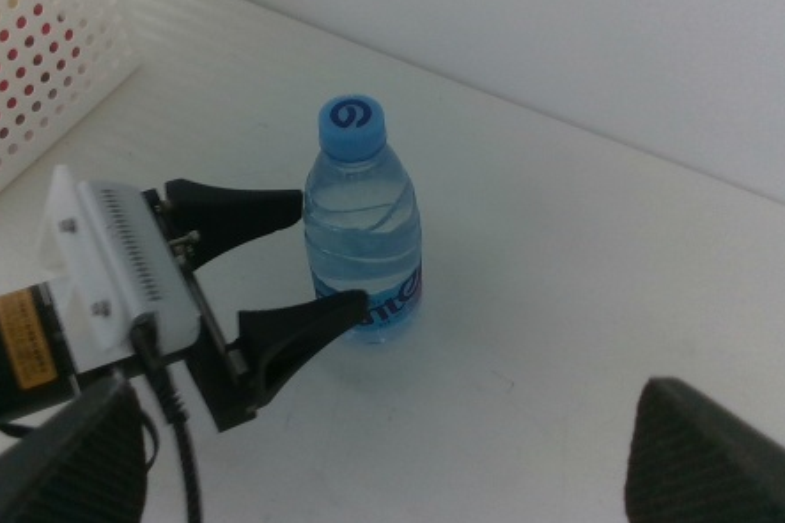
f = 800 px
Which would need the smaller protective sleeve, the bottle @ (362,210) or the blue cap @ (353,130)?
[A] the blue cap [B] the bottle
Answer: A
Suppose the bottle @ (362,210) and the blue cap @ (353,130) traded containers that were each made to measure. Which would end up with spare room, the bottle @ (362,210) or the blue cap @ (353,130)?
[A] the bottle [B] the blue cap
Answer: B
